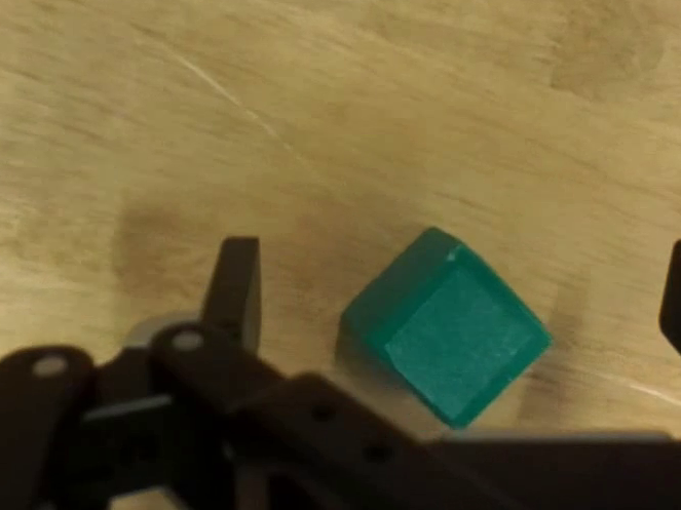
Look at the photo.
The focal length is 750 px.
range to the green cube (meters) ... 0.169
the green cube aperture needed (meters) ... 0.040
